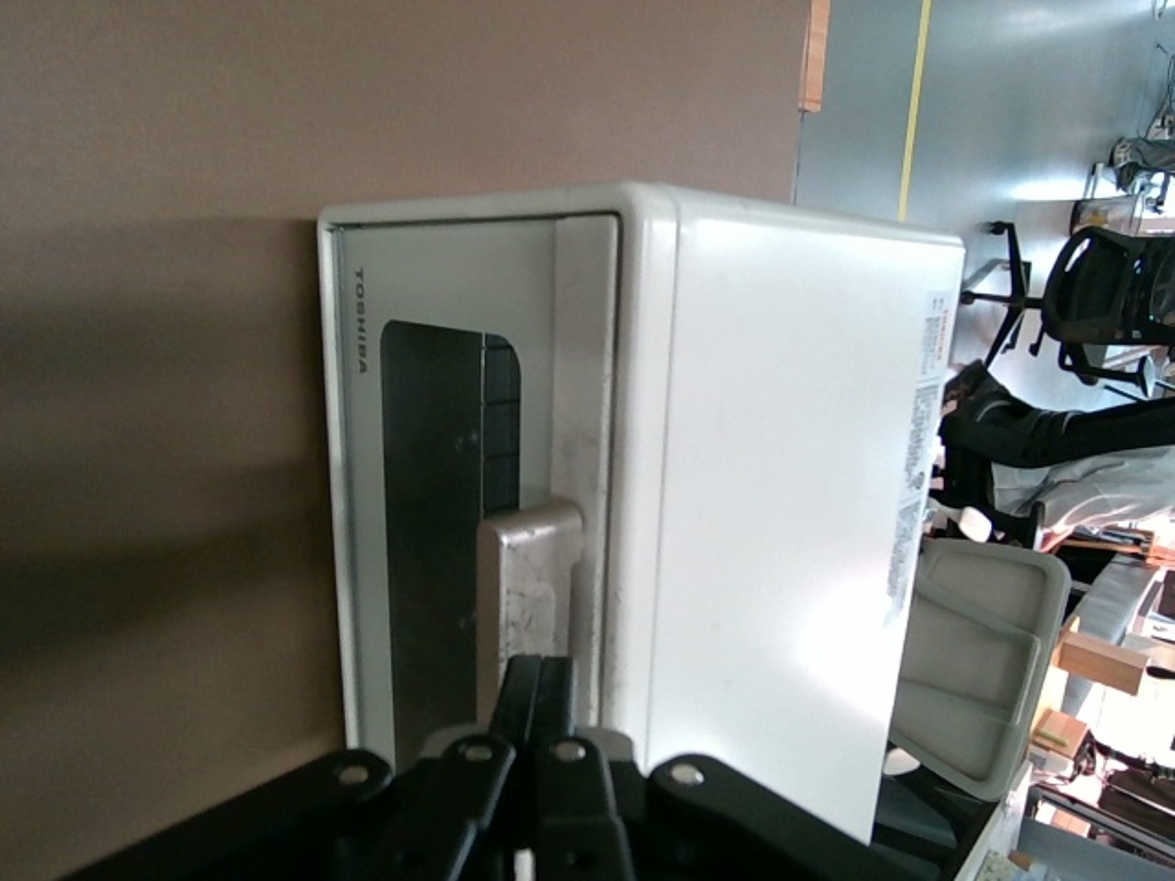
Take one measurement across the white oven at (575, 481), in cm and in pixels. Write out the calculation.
Actual size ≈ 26.2 cm
Edge pixels: (331, 442), (916, 537)
Apparent size = √((916 - 331)² + (537 - 442)²) = 593 px
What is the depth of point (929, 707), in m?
1.280
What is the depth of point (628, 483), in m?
0.179
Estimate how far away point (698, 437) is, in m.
0.191
